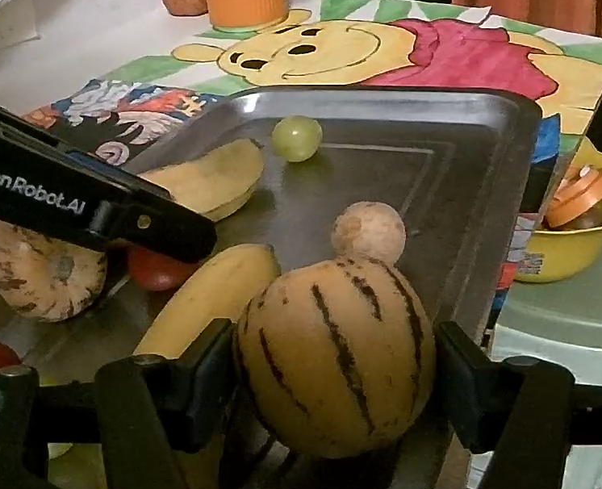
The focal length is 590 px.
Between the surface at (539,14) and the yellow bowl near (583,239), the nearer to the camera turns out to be the yellow bowl near (583,239).
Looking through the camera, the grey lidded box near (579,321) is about 56.9 centimeters away.
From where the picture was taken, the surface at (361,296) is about 12.6 centimeters away.
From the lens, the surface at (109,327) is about 22.9 centimeters away.
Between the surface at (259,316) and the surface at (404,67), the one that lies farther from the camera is the surface at (404,67).
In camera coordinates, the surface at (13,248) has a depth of 21.0 centimeters.
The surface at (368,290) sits 12.7 centimeters from the camera.
